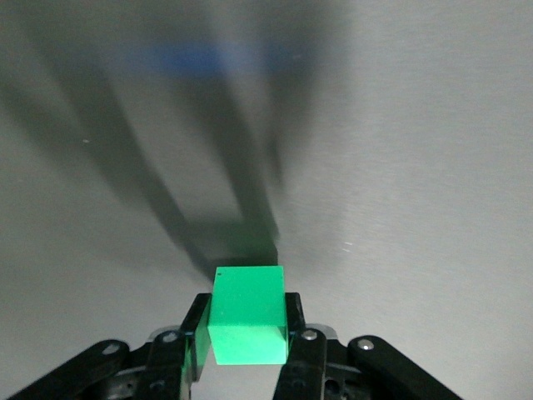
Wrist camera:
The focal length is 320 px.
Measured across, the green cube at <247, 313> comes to 34 mm.
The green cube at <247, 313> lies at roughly 144 mm from the camera.
